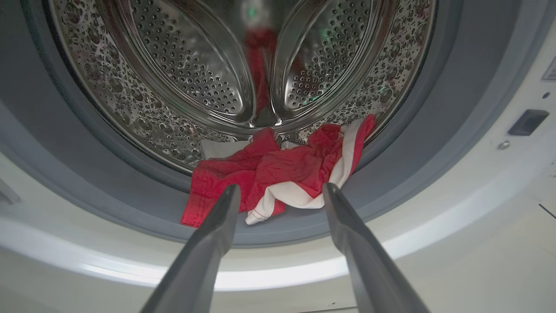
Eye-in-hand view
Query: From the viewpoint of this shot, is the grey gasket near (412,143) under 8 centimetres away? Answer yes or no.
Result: no
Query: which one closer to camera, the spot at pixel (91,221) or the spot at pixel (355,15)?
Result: the spot at pixel (91,221)
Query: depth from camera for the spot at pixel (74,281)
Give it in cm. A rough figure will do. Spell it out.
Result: nineteen centimetres
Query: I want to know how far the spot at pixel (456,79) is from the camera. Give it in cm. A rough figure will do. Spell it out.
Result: fourteen centimetres
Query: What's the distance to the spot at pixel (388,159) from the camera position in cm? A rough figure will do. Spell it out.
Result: twenty centimetres
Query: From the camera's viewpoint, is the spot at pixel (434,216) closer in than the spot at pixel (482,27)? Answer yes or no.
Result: no
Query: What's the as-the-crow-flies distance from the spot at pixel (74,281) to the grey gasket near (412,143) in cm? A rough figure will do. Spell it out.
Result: thirty-four centimetres
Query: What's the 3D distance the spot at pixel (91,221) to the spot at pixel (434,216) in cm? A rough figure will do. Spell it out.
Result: thirty centimetres
